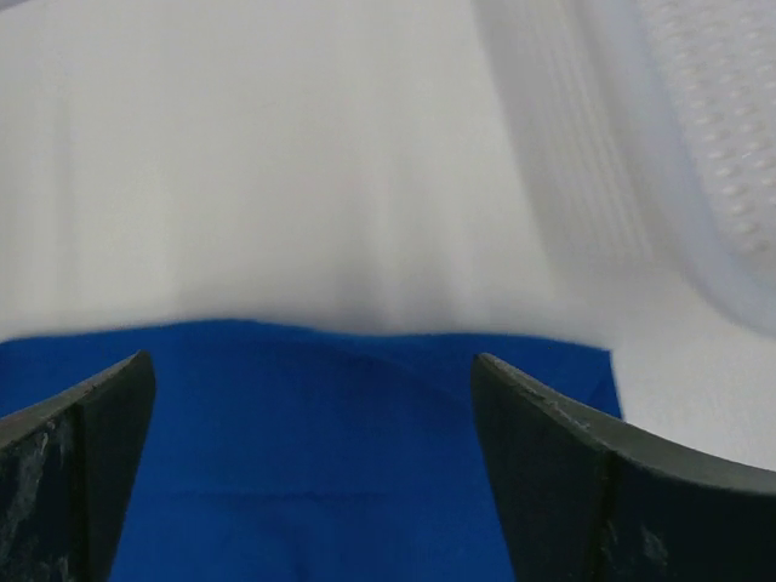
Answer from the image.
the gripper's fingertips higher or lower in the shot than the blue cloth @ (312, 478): higher
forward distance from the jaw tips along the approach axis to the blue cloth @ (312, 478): 2.5 cm
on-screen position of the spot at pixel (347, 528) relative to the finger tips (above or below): below
